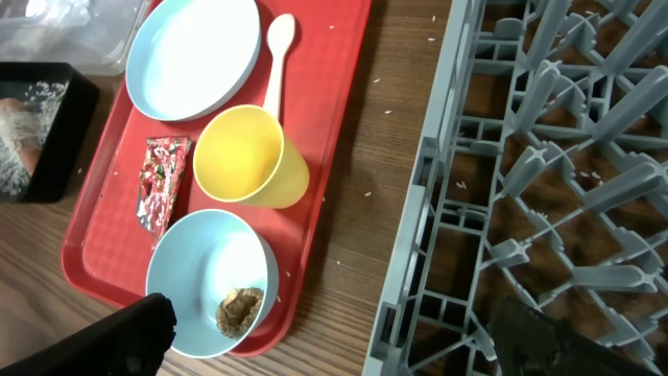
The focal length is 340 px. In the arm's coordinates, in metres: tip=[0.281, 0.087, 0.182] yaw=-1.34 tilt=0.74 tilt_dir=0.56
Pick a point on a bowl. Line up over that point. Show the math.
Bowl: pixel (214, 257)
Spot straight below the gripper: (380, 296)
Error right in the picture ~ -0.172 m
Error up in the picture ~ 0.028 m
Picture right, in the arm's axes = (cos(yaw), sin(yaw)) = (cos(-1.34), sin(-1.34)) = (0.229, -0.973)
Picture up, in the arm's axes = (-sin(yaw), cos(yaw)) = (0.973, 0.229)
Move = error right * picture right + error up * picture up = -0.172 * (0.229, -0.973) + 0.028 * (0.973, 0.229) = (-0.012, 0.174) m
Goal = tip + move = (0.281, 0.087) + (-0.012, 0.174) = (0.269, 0.261) m
Length of the move = sqrt((-0.012)**2 + 0.174**2) = 0.174 m
Lined up to begin with (within 0.02 m)? 0.174 >= 0.02, so no
